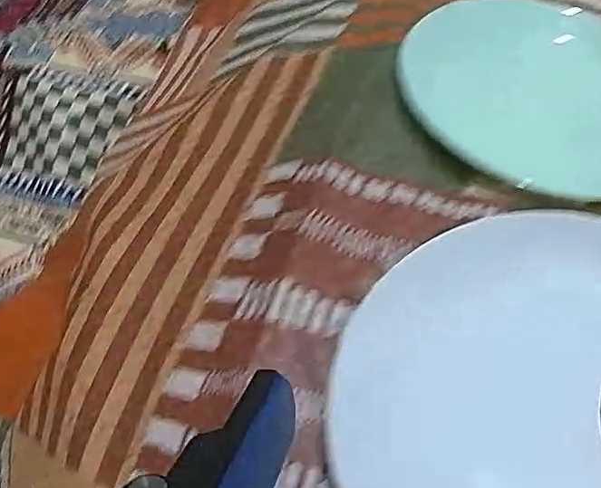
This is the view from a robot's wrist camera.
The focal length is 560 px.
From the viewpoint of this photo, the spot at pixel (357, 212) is 257 mm away.
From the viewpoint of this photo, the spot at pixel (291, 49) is 362 mm away.
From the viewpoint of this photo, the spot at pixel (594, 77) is 313 mm away.
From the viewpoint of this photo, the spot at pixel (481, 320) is 219 mm away.
